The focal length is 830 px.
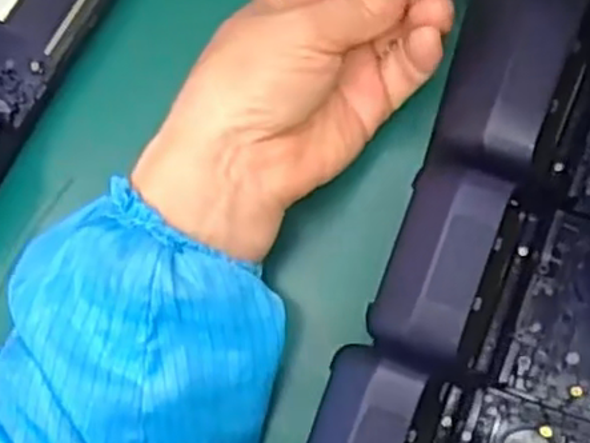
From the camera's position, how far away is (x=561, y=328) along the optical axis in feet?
1.205

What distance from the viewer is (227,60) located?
13.02 inches

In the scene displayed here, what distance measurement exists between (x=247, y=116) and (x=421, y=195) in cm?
7.9

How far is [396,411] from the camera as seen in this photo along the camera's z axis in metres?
0.323

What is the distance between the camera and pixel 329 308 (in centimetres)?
42.3

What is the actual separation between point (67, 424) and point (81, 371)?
0.89 inches

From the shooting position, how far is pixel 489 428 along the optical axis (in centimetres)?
36.1

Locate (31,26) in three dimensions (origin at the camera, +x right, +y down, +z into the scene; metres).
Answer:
(-0.129, -0.094, 0.408)

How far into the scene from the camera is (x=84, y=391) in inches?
12.75

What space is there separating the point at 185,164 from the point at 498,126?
12.6 cm

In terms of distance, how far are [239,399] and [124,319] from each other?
0.204 feet

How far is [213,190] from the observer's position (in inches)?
13.06

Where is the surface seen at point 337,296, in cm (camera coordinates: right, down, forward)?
(2.1, 3.9, 42.3)

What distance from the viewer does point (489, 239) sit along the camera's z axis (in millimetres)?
329

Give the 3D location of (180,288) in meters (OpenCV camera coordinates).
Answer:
(-0.044, 0.026, 0.316)

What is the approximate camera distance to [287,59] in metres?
0.323
